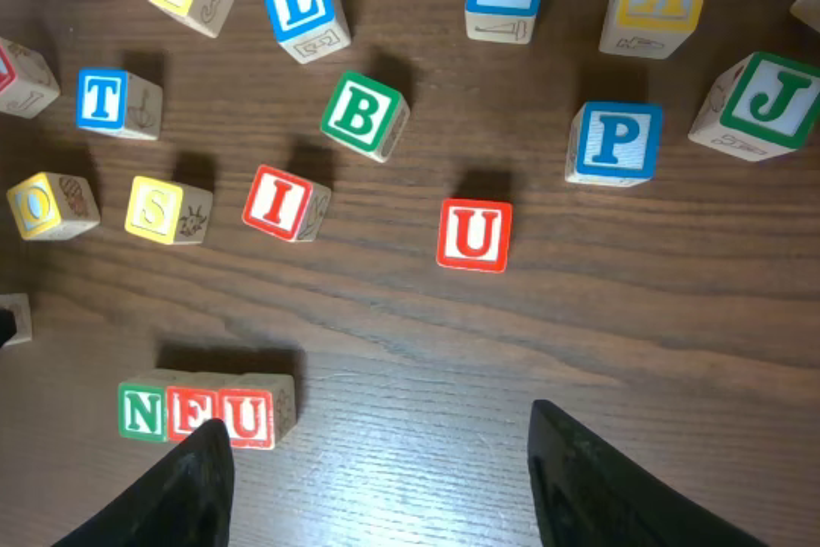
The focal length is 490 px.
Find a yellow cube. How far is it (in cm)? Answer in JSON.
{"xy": [169, 207], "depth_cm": 25.0}
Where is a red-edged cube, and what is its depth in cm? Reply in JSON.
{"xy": [477, 221], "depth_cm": 21.5}
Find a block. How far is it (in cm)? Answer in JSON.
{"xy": [767, 99], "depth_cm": 18.6}
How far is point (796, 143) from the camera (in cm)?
18.4
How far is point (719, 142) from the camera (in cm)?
20.8
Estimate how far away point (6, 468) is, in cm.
32.6
